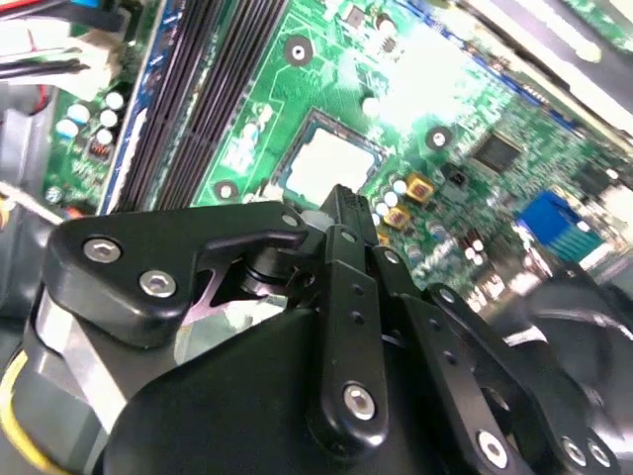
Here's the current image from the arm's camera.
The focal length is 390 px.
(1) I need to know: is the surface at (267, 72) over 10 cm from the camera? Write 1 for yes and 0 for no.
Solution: 1
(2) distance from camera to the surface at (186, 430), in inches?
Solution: Depth: 2.1 in.
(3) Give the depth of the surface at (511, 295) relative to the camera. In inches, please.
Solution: The surface at (511, 295) sits about 8.0 in away.
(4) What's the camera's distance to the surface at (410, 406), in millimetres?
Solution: It's roughly 76 mm from the lens.
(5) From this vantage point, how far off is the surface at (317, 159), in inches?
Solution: Depth: 7.1 in.
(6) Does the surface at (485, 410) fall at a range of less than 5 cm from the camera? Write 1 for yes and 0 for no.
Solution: 0
